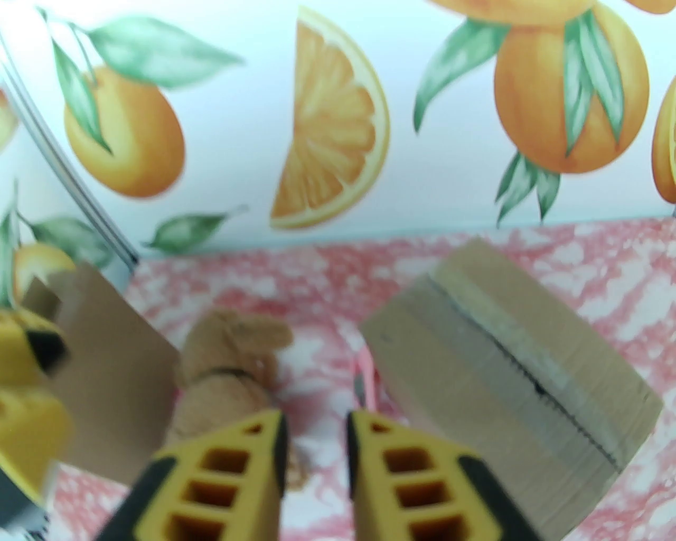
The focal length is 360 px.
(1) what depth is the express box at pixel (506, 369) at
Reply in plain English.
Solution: The z-distance from the camera to the express box at pixel (506, 369) is 19.6 cm.
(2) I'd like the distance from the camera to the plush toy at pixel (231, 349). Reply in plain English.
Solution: As far as I can tell, the plush toy at pixel (231, 349) is 35.6 cm from the camera.
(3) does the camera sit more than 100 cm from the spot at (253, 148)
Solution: no
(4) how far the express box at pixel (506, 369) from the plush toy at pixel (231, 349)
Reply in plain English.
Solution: The segment joining the express box at pixel (506, 369) and the plush toy at pixel (231, 349) has a length of 26.8 cm.
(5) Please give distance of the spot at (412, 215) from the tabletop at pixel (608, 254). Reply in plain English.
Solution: The spot at (412, 215) and the tabletop at pixel (608, 254) sit about 33.3 cm from each other.
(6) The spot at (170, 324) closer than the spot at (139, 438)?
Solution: no
